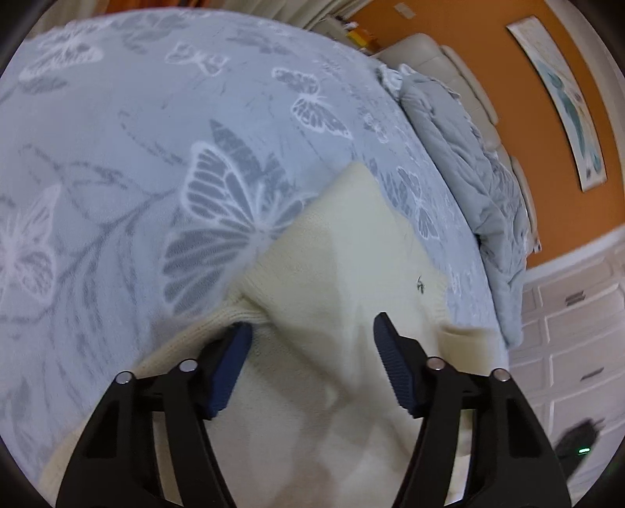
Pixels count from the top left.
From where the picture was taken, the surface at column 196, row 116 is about 133 millimetres away.
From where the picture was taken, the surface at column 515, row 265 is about 1034 millimetres away.
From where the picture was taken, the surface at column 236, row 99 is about 164 millimetres away.
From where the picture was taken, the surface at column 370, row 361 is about 153 millimetres away.
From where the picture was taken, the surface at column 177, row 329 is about 93 millimetres away.
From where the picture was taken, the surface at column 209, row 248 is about 118 millimetres away.
